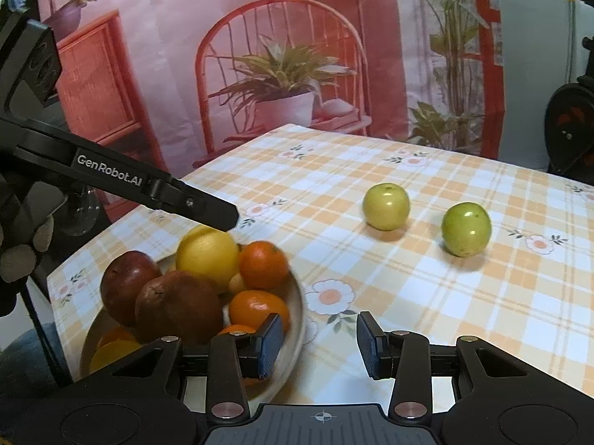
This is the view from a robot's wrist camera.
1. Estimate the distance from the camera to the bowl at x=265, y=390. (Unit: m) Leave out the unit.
0.177
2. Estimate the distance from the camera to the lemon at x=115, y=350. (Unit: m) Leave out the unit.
0.157
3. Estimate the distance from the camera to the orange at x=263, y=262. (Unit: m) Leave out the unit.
0.218
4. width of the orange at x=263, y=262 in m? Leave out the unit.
0.037
